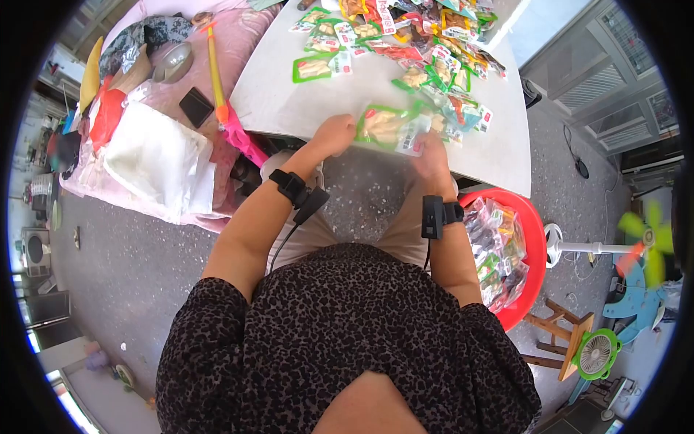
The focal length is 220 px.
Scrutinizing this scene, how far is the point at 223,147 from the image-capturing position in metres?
0.541

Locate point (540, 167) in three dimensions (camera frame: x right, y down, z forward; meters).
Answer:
(1.163, -0.300, 0.935)

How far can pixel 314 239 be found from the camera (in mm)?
477

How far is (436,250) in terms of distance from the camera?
365 millimetres

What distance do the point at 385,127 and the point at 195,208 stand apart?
490 mm

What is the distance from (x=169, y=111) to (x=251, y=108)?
37.6cm

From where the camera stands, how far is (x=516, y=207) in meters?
0.813

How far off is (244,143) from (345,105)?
23.6 centimetres

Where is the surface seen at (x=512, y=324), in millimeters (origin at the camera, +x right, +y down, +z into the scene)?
(817, 529, 777)

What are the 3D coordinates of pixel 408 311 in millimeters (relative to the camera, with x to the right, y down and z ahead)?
(63, 98, 211)

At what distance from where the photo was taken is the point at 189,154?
407 mm

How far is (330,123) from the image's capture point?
36.4cm

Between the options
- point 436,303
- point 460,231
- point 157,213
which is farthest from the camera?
point 157,213

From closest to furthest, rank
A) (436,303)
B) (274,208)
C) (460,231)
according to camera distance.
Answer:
(436,303) → (274,208) → (460,231)

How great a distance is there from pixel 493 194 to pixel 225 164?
39.50 inches

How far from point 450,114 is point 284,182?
0.383 meters

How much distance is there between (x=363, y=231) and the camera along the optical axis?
900mm

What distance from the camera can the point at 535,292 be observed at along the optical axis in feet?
2.367

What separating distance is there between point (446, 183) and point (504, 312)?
0.841 metres

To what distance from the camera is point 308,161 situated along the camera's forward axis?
34.0cm

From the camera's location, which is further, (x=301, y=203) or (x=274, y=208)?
(x=301, y=203)

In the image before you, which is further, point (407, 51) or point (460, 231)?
point (407, 51)

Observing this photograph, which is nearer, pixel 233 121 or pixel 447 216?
pixel 447 216
